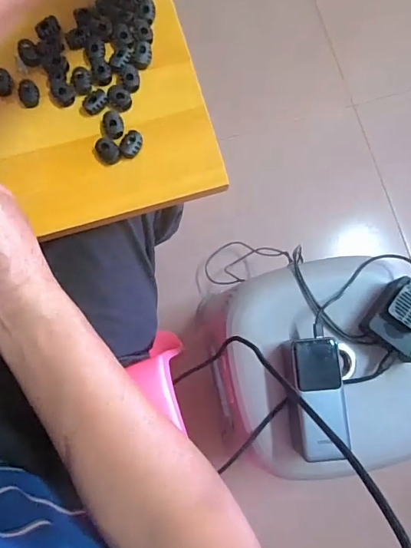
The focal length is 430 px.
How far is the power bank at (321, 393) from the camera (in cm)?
48.6
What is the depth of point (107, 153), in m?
0.355
